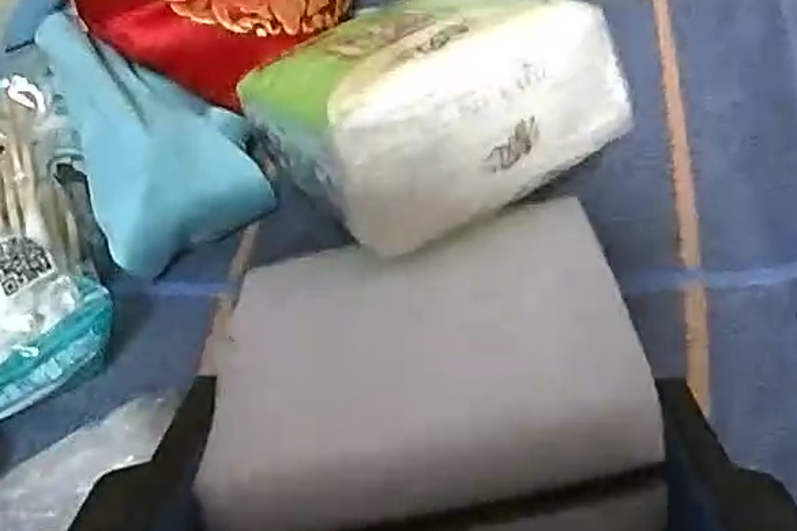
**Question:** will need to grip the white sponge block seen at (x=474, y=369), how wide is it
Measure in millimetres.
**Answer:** 55 millimetres

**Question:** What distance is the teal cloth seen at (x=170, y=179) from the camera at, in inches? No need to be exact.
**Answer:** 6 inches

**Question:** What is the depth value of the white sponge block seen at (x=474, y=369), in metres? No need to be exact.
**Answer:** 0.10 metres

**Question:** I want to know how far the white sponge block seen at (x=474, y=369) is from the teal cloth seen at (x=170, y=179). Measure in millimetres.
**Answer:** 88 millimetres

